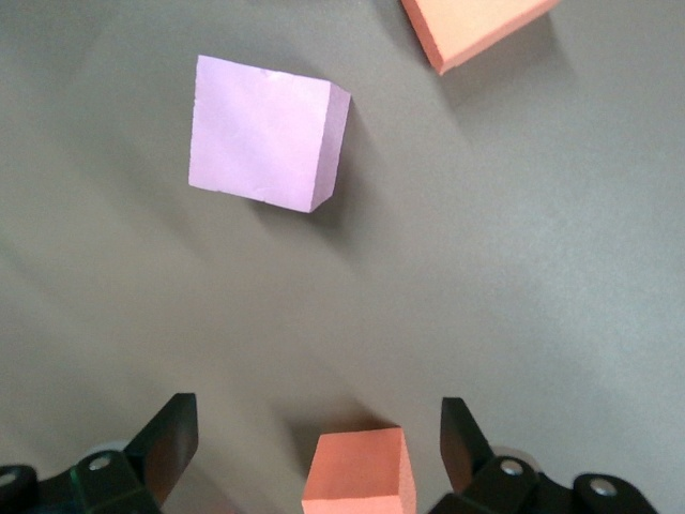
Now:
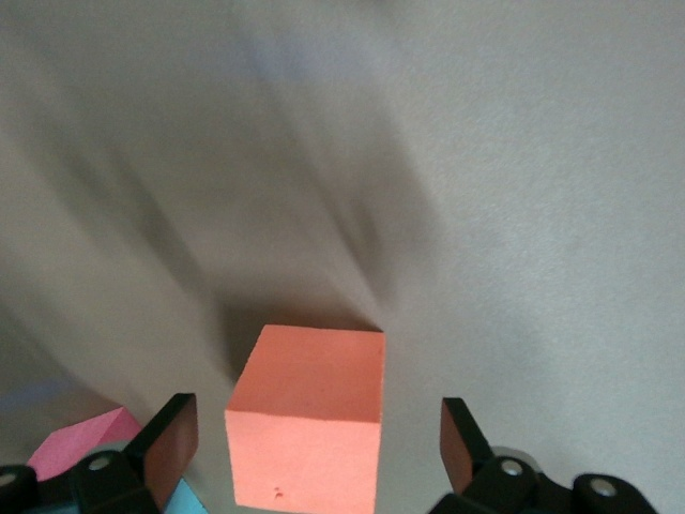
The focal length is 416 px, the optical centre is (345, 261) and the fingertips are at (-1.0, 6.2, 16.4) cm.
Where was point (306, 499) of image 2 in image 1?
out of view
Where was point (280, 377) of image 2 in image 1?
[334, 472]
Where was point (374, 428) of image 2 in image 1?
[396, 499]
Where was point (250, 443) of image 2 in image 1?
out of view
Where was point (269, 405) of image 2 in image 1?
[328, 493]
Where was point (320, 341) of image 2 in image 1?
[358, 441]
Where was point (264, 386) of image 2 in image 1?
[324, 480]
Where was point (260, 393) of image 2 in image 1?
[322, 485]
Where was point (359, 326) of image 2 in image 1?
[383, 425]
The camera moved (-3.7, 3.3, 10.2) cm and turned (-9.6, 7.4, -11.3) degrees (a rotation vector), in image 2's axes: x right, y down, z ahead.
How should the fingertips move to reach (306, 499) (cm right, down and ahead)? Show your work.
Match in image 1: out of view, so can't triangulate
Depth ≈ 17.5 cm
Right of the camera = (x - centre x) × depth / focal length = (306 - 345) × 17.5 / 416 = -1.6 cm
Down from the camera = (y - centre y) × depth / focal length = (499 - 261) × 17.5 / 416 = 10.0 cm
Offset = (right, down, depth) - fingertips = (-1.6, 10.0, 17.5) - (-1.0, 6.2, 16.4) = (-0.6, 3.8, 1.1) cm
Between the fingers? no
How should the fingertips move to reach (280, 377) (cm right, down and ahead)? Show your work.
Match in image 1: (334, 472)
Lens distortion: small, but there's too little parallax to triangulate reliably
Depth ≈ 17.5 cm
Right of the camera = (x - centre x) × depth / focal length = (280 - 345) × 17.5 / 416 = -2.7 cm
Down from the camera = (y - centre y) × depth / focal length = (377 - 261) × 17.5 / 416 = 4.9 cm
Offset = (right, down, depth) - fingertips = (-2.7, 4.9, 17.5) - (-1.0, 6.2, 16.4) = (-1.7, -1.3, 1.1) cm
Between the fingers? maybe
